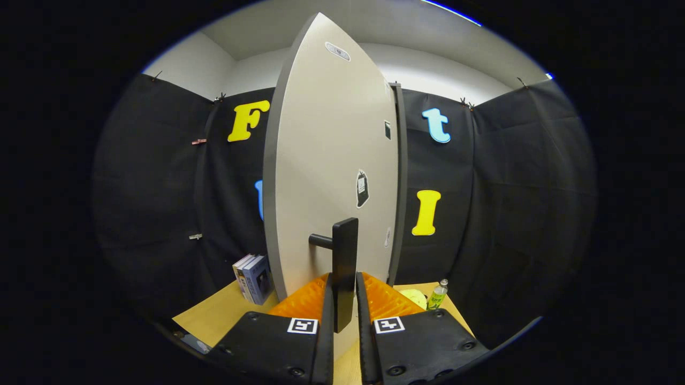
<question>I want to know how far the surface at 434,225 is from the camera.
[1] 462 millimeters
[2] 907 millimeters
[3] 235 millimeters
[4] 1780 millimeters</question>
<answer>[2]</answer>
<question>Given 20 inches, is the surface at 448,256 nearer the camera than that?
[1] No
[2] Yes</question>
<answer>[1]</answer>
